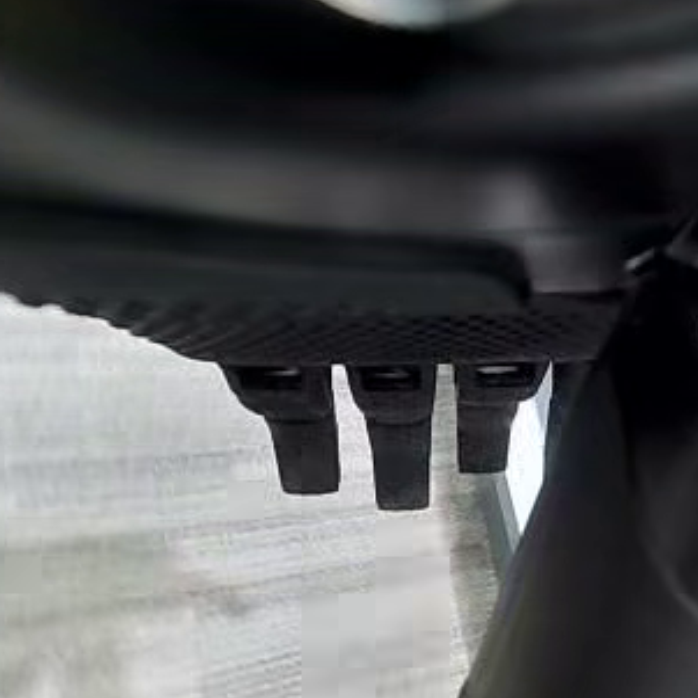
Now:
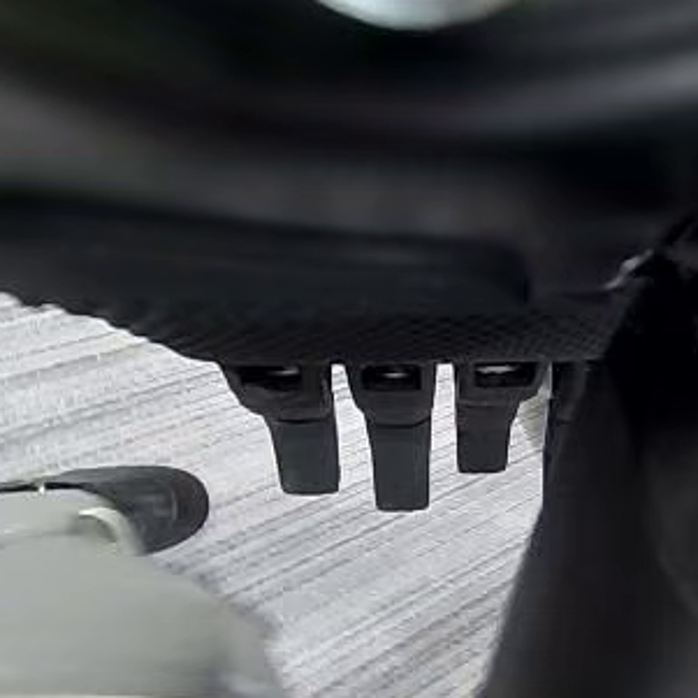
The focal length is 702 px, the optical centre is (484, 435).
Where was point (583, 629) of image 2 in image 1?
on the gripper
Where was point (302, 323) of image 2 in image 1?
on the gripper
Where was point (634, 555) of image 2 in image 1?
on the gripper
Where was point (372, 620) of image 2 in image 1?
out of view
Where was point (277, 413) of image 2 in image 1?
on the gripper
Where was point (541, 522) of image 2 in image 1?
on the gripper
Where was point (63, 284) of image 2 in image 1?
on the gripper
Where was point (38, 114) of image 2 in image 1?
on the gripper
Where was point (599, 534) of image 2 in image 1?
on the gripper
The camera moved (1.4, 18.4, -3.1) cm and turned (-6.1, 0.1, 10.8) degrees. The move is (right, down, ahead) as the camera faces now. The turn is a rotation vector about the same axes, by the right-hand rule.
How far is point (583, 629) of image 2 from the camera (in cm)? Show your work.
Same point in image 1: it moves with the camera, so can't triangulate
Depth by eye ≈ 7.1 cm
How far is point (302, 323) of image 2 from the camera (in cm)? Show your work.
Same point in image 1: it moves with the camera, so can't triangulate
Depth by eye ≈ 7.6 cm
